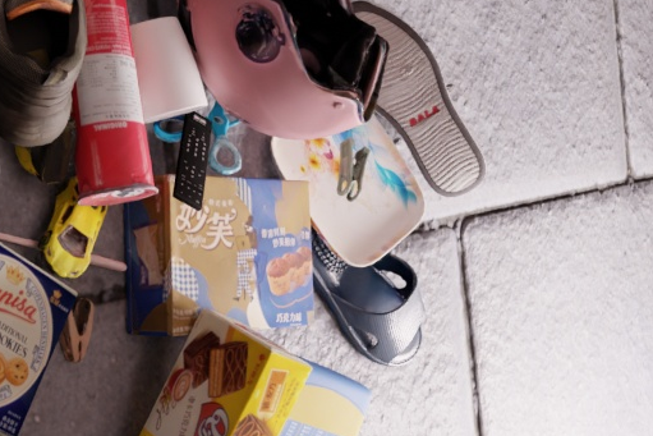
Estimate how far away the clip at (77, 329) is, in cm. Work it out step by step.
Edges: (89, 297), (67, 360)
True span parallel to the image plane ~ 6.2 cm
Span in the image = sqrt((89 - 67)**2 + (360 - 297)**2) = 67 px
Focal length ~ 1170 px
Depth = focal length * true span / span in the image = 1170 * 6.2 / 67 = 108.3 cm
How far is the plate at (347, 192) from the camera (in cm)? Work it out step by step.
Edges: (287, 139), (364, 267)
True span parallel to the image plane ~ 16.9 cm
Span in the image = sqrt((364 - 287)**2 + (267 - 139)**2) = 149 px
Depth = focal length * true span / span in the image = 1170 * 16.9 / 149 = 132.7 cm
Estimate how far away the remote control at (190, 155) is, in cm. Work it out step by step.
Edges: (199, 114), (186, 205)
True span parallel to the image plane ~ 8.8 cm
Span in the image = sqrt((199 - 186)**2 + (205 - 114)**2) = 92 px
Depth = focal length * true span / span in the image = 1170 * 8.8 / 92 = 111.9 cm
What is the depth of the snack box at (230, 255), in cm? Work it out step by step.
Edges: (124, 259), (312, 259)
True span parallel to the image plane ~ 19.0 cm
Span in the image = 312 - 124 = 188 px
Depth = focal length * true span / span in the image = 1170 * 19.0 / 188 = 118.2 cm
